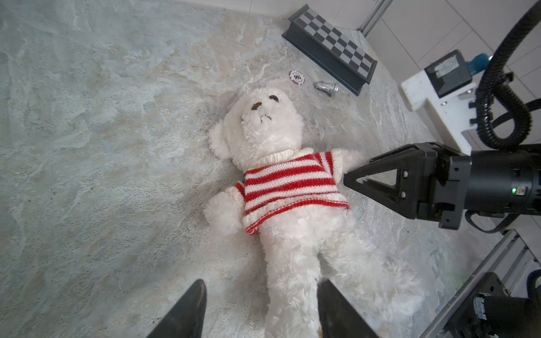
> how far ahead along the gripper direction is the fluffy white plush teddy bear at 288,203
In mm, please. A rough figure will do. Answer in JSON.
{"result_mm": 117}
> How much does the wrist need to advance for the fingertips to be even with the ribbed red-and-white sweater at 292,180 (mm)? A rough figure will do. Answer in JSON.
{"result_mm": 138}
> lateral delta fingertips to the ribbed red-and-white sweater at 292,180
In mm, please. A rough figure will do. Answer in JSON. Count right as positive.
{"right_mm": 39}
